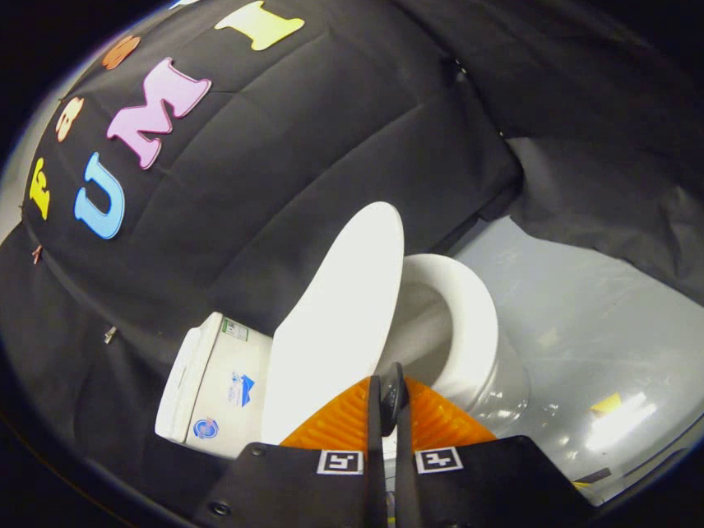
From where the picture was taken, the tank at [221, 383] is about 0.446 meters away.
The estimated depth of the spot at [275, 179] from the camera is 0.773 meters.
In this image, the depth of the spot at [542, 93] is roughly 0.387 meters.
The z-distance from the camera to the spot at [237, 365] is 0.513 meters.
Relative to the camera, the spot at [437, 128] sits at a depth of 0.727 meters.
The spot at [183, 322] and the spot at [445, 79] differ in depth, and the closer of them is the spot at [445, 79].
